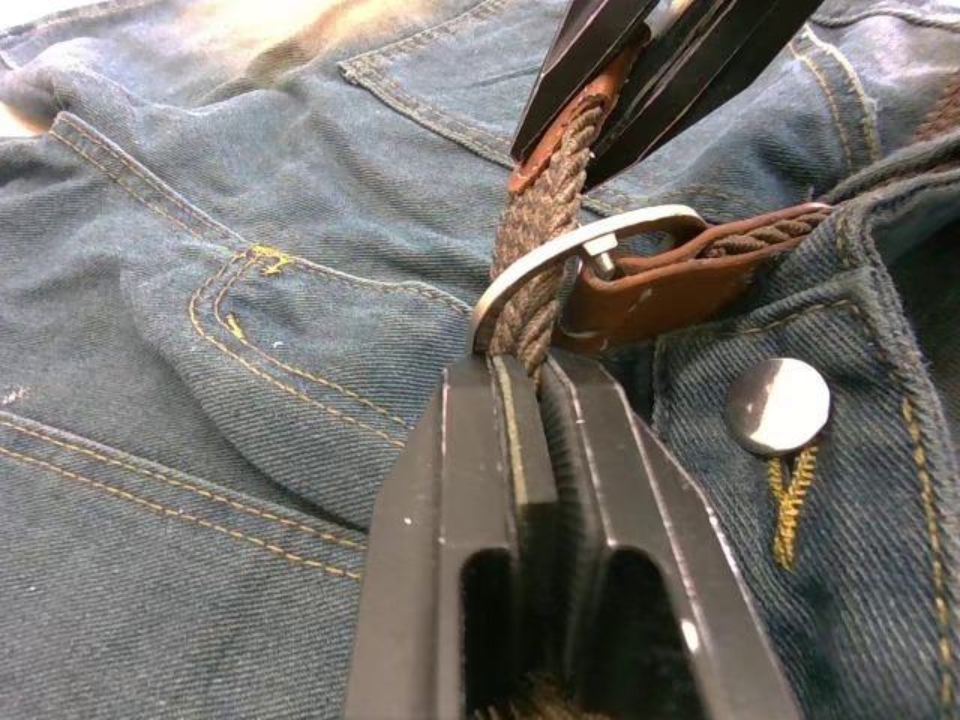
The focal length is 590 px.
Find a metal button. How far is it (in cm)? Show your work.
Position in the image: (777, 404)
Edge pixels: (729, 430), (826, 382)
Size in pixels = √((826 - 729)² + (430 - 382)²) = 108 px
Physical size ≈ 1.5 cm
Distance from the camera = focal length × physical size / size in pixels = 590 × 1.5 / 108 = 8.2 cm
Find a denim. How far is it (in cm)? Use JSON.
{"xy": [248, 216], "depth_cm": 19.0}
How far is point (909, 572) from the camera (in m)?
0.063
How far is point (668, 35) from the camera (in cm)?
10.9
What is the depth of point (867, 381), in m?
0.077
